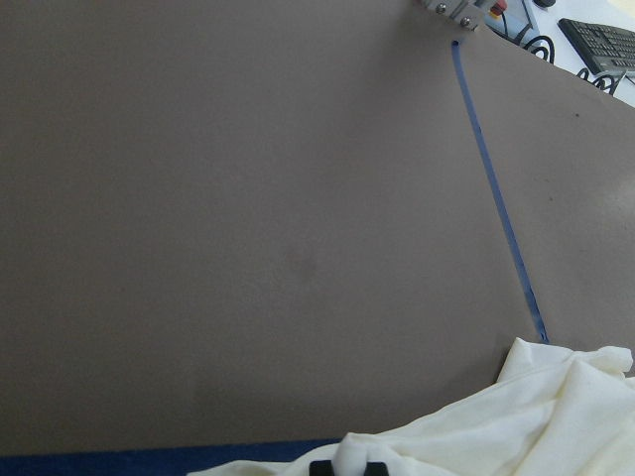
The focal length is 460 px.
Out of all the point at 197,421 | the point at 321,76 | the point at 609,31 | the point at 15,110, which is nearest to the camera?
the point at 197,421

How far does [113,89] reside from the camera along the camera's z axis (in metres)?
0.23

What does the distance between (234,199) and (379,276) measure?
0.09 metres

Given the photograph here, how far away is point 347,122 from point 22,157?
0.19 m

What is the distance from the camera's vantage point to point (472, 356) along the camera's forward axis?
26.9 cm

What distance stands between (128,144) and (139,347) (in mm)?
99

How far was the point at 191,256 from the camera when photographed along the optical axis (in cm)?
21.3

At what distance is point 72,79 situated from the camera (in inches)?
8.80

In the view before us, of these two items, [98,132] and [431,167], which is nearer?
[98,132]

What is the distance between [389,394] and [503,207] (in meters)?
0.20

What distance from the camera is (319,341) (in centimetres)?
22.5

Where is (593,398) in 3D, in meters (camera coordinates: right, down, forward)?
(0.159, 0.091, 0.265)

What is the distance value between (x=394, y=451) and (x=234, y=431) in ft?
0.23

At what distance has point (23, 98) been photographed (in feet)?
0.68

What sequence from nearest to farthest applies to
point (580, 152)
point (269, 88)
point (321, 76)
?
point (269, 88) → point (321, 76) → point (580, 152)

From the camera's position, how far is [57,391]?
0.539ft

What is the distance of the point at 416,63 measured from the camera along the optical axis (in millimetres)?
392

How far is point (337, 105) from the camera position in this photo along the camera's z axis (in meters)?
0.32

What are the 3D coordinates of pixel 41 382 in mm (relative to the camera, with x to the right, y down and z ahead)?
(-98, 50, 163)

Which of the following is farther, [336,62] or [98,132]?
[336,62]

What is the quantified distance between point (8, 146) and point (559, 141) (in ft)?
1.53

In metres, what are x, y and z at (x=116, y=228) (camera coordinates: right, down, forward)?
(-0.088, -0.005, 0.201)
